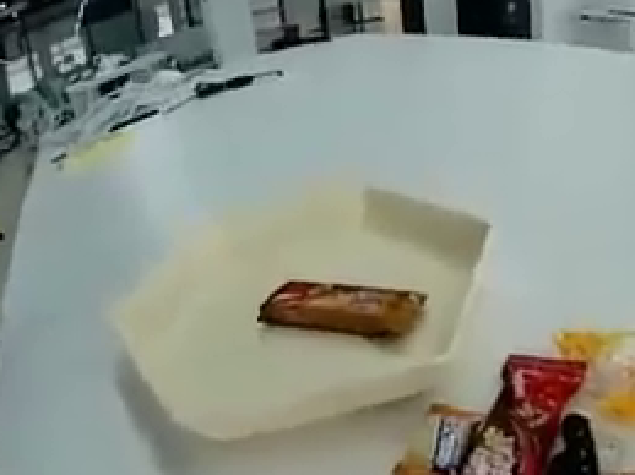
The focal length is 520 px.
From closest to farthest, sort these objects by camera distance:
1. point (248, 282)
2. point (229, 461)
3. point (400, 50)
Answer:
1. point (229, 461)
2. point (248, 282)
3. point (400, 50)

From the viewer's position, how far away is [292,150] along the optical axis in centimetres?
60.0

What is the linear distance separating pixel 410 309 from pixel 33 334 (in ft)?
0.990

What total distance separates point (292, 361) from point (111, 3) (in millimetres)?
7001

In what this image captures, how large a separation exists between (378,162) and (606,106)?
1.085ft

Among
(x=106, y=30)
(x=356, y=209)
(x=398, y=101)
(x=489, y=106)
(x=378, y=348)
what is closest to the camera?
(x=378, y=348)

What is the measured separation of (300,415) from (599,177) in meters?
0.329

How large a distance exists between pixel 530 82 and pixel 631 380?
680 mm

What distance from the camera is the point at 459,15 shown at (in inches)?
106.96

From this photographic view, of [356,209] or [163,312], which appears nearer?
[163,312]

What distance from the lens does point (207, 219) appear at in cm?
47.1

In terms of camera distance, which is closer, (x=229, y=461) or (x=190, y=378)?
(x=229, y=461)

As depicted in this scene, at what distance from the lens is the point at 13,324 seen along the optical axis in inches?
15.34

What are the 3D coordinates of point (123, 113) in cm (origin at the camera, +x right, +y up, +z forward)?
(-45.9, 29.2, 112.6)

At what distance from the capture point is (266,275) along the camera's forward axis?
33.8cm

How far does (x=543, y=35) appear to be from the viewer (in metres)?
2.571

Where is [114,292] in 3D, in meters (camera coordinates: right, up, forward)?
(-0.163, -0.037, 0.387)

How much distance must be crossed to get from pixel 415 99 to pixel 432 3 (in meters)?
2.910

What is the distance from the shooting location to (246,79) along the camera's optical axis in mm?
1181

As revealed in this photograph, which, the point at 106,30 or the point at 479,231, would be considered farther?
the point at 106,30

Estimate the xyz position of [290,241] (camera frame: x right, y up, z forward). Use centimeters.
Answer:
(-1.9, -0.2, 36.2)

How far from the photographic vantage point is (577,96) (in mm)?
637

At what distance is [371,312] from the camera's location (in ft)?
0.839
